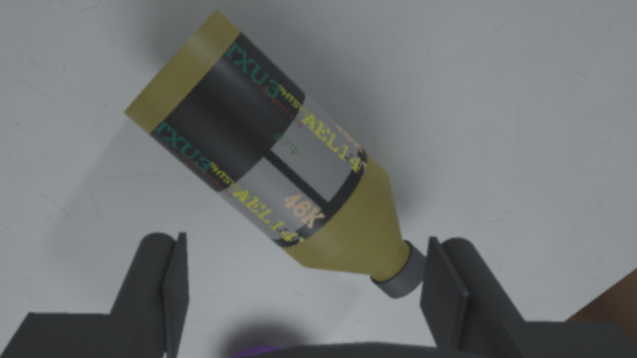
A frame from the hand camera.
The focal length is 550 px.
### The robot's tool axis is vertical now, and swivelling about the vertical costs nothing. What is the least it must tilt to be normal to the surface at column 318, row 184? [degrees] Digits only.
22

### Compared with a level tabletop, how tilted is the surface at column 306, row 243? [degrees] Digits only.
24

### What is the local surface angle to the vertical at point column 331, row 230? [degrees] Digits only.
88

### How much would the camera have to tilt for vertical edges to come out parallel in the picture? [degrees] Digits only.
67

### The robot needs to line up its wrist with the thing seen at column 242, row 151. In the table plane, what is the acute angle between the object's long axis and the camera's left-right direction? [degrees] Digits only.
46

